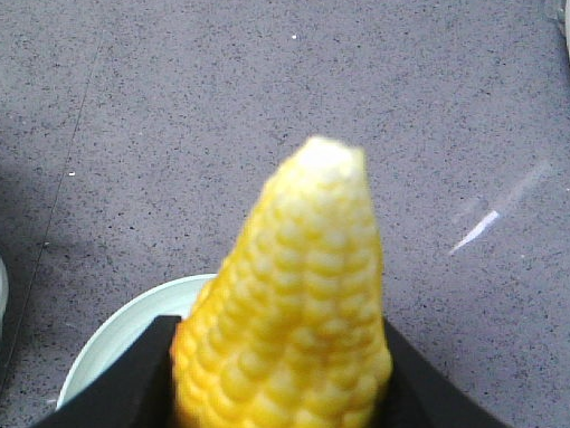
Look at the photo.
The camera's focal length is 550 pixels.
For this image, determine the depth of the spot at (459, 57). 0.512 m, roughly.
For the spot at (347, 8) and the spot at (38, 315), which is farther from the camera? the spot at (347, 8)
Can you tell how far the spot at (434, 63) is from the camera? Looks like 0.506 m.
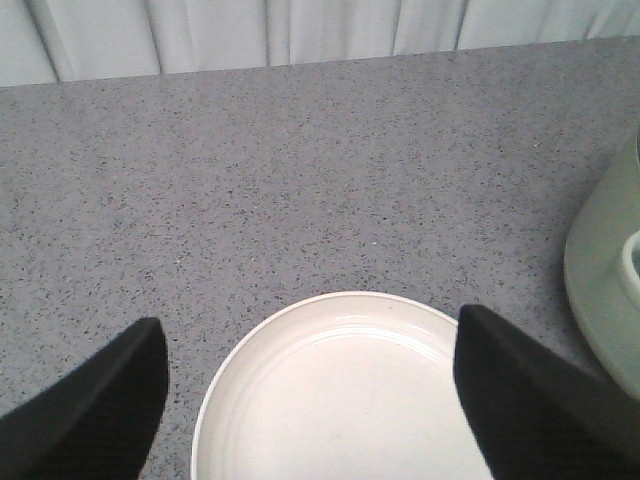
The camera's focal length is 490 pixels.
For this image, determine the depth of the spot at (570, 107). 0.551 m, roughly.
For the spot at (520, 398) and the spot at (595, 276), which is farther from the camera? the spot at (595, 276)
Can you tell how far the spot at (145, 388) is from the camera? Looks like 0.097 m.
